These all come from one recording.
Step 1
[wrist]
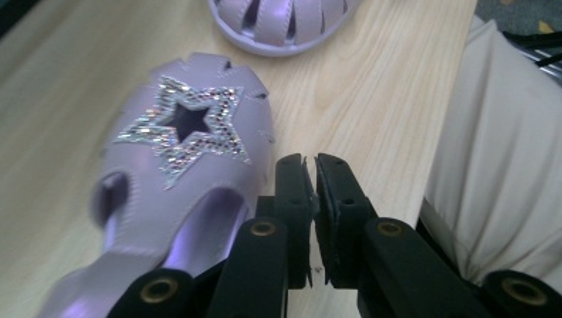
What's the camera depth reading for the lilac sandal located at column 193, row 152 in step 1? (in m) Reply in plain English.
By my estimate, the lilac sandal located at column 193, row 152 in step 1 is 0.11 m from the camera.

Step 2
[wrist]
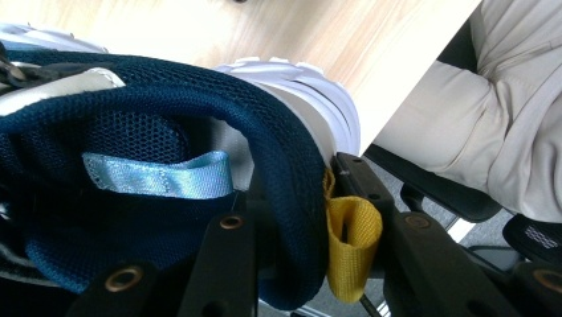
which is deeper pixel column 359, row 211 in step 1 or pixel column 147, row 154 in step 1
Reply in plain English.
Given pixel column 359, row 211 in step 1 and pixel column 147, row 154 in step 1, the farther one from the lens is pixel column 147, row 154 in step 1.

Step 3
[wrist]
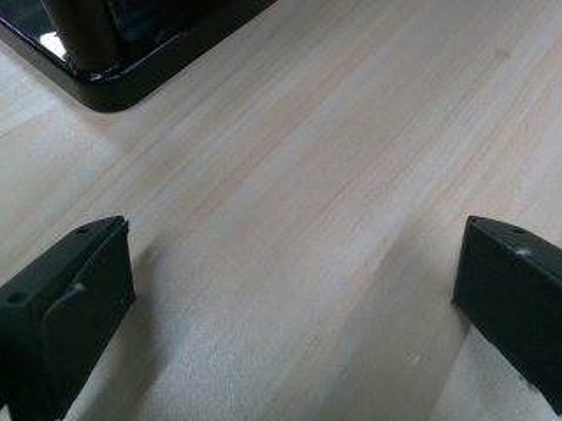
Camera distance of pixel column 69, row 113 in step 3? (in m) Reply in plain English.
The estimated depth of pixel column 69, row 113 in step 3 from the camera is 0.13 m.

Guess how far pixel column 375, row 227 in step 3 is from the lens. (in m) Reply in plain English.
The camera is separated from pixel column 375, row 227 in step 3 by 0.11 m.

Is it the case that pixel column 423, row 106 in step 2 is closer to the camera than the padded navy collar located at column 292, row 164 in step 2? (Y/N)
N.

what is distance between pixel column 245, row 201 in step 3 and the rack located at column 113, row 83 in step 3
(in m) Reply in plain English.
The Euclidean distance from pixel column 245, row 201 in step 3 to the rack located at column 113, row 83 in step 3 measures 0.06 m.

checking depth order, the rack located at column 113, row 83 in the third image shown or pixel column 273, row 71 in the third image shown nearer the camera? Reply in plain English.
Of the two, the rack located at column 113, row 83 in the third image shown and pixel column 273, row 71 in the third image shown, the one nearest the camera is the rack located at column 113, row 83 in the third image shown.

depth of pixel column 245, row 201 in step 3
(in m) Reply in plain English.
Pixel column 245, row 201 in step 3 is at a depth of 0.12 m.

